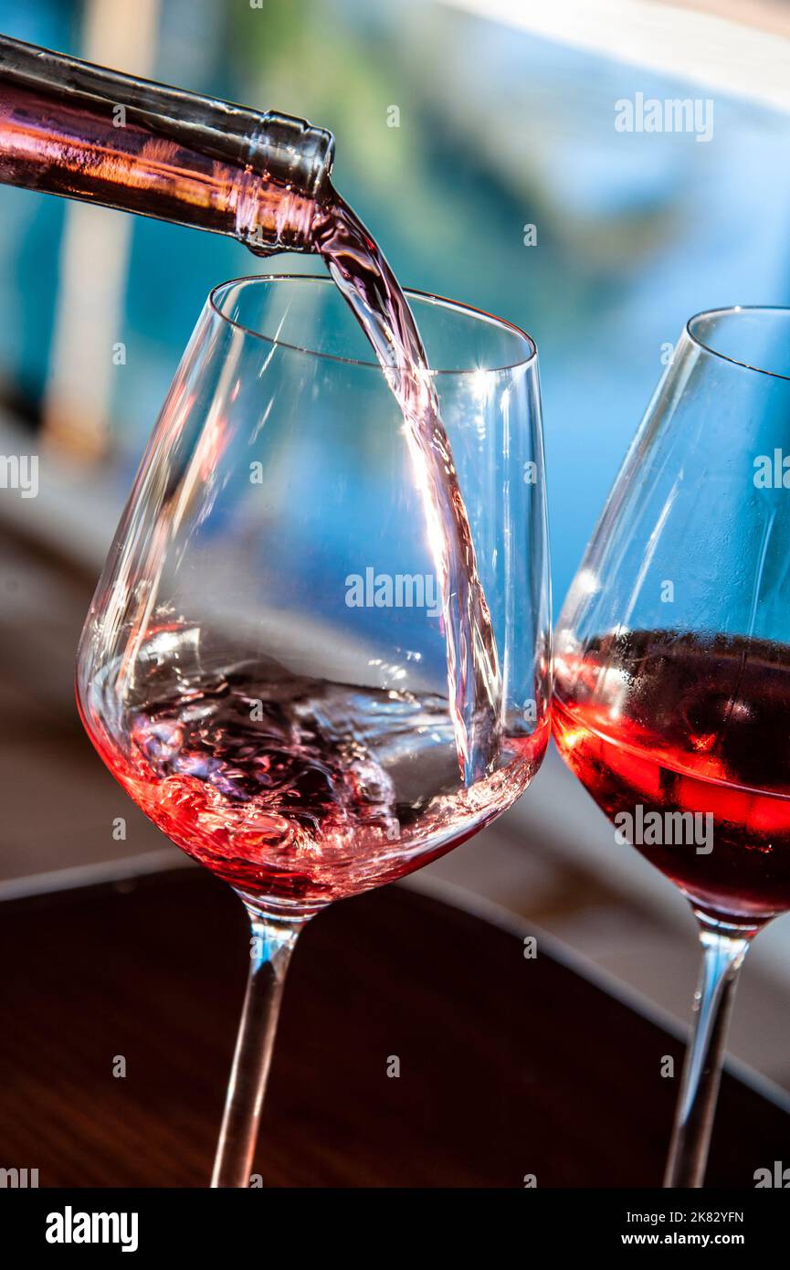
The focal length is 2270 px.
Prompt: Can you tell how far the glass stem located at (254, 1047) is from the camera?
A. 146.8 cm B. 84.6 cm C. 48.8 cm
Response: C

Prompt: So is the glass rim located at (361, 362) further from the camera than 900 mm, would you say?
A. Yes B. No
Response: B

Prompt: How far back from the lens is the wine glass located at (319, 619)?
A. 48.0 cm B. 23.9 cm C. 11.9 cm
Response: A

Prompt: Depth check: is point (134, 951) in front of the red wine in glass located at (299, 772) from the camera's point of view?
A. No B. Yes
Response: A

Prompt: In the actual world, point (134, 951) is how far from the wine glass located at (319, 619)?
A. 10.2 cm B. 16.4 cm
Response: B

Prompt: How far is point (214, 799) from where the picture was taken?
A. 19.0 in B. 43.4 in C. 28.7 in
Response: A

